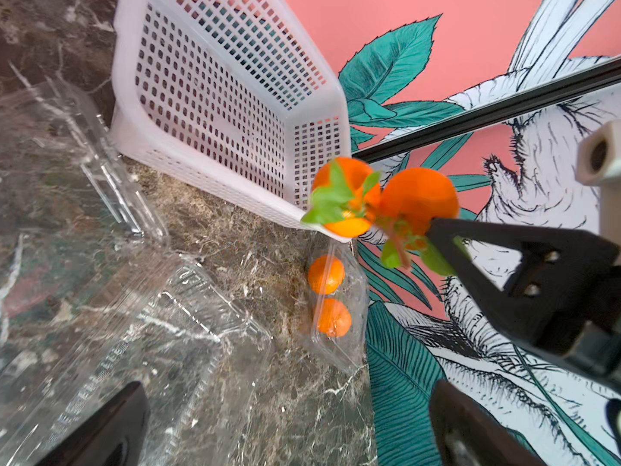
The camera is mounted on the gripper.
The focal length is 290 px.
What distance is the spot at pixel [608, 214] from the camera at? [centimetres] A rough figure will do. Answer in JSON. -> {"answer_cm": 19}
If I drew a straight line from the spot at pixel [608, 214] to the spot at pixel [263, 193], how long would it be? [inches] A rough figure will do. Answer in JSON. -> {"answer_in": 9}
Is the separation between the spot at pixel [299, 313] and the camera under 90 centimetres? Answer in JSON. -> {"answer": true}
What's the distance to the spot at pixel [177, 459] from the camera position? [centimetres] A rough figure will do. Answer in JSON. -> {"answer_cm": 26}
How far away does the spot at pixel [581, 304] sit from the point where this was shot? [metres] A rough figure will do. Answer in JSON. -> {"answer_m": 0.16}
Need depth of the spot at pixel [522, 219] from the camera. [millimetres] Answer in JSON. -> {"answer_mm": 630}
